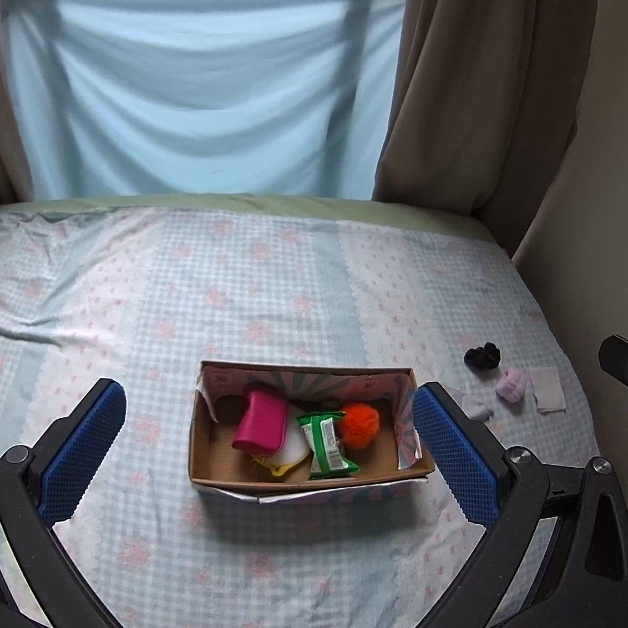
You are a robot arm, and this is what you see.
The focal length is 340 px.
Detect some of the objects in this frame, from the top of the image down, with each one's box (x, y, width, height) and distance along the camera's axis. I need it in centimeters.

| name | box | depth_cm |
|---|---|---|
| black scrunchie | [464, 342, 37, 28] | 55.4 |
| cardboard box | [189, 362, 246, 141] | 46.2 |
| pink fabric ball | [496, 367, 32, 37] | 50.3 |
| gray cloth | [526, 367, 40, 47] | 52.8 |
| gray cloth | [443, 384, 50, 38] | 51.6 |
| pink plastic container | [232, 385, 56, 70] | 43.0 |
| orange pom pom | [337, 403, 42, 47] | 45.0 |
| green snack packet | [298, 412, 61, 67] | 42.4 |

